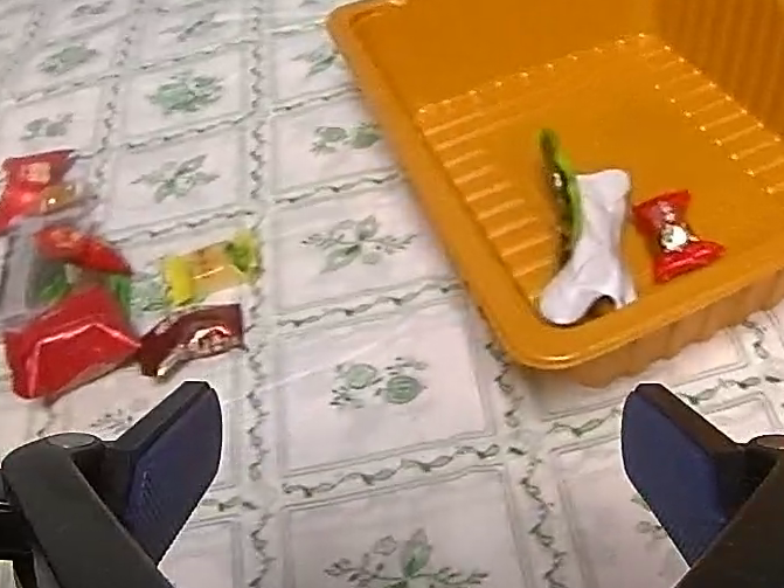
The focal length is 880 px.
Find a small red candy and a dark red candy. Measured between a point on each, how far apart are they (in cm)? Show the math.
Small red candy: at (677, 236), depth ≈ 36.3 cm
Dark red candy: at (189, 338), depth ≈ 37.5 cm
Gap in the image plane ≈ 21.6 cm
Depth gap = 37.5 - 36.3 = 1.2 cm
Straight-line distance = √(gap in the image plane² + depth gap²) = √(21.6² + 1.2²) = 21.6 cm
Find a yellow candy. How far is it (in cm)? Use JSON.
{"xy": [215, 264], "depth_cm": 41.1}
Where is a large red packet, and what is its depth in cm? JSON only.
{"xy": [69, 338], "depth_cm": 36.5}
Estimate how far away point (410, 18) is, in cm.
47.6
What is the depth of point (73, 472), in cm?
8.4
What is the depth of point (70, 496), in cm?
7.9
